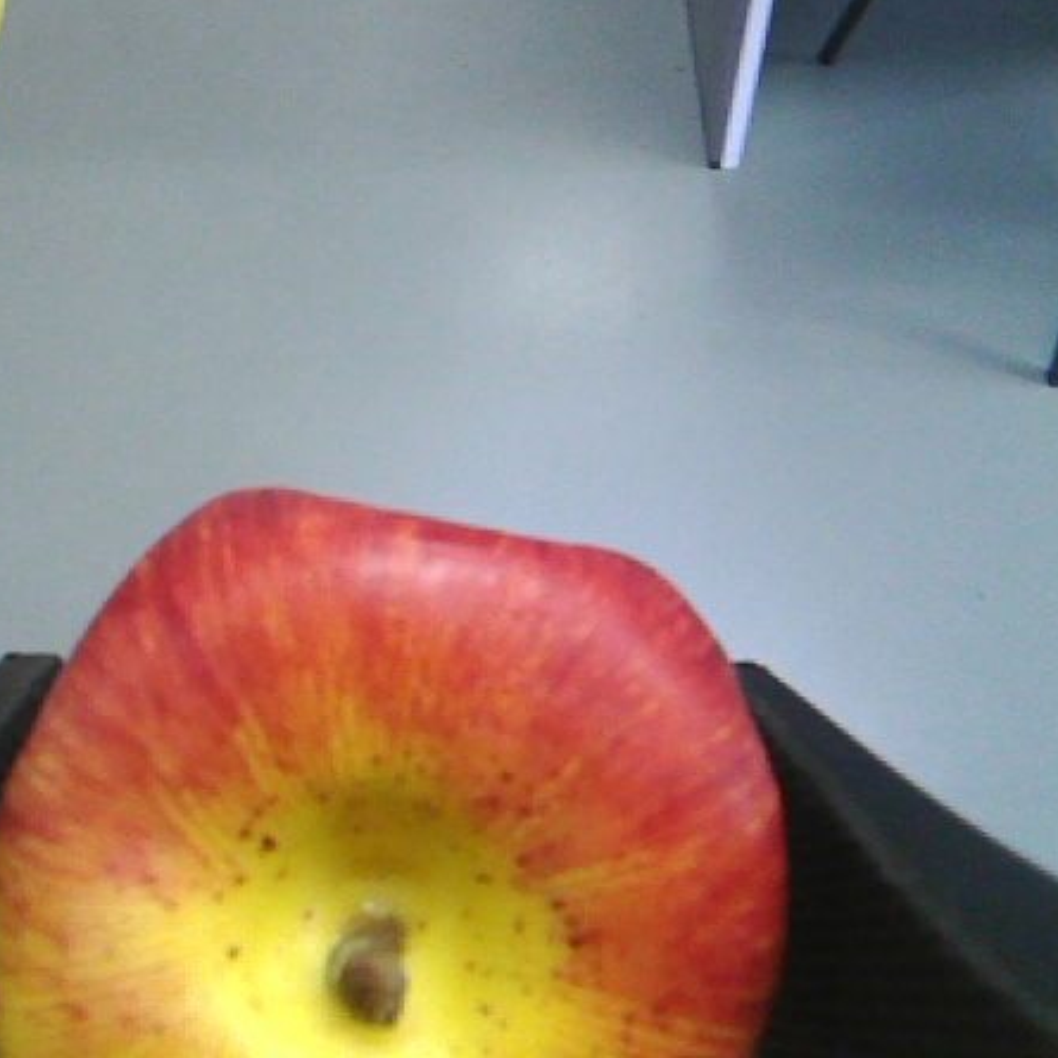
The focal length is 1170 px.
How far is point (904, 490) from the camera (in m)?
1.240
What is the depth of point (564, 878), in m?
0.093
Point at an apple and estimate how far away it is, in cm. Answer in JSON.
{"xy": [374, 783], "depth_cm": 9.5}
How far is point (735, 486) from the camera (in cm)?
126.4
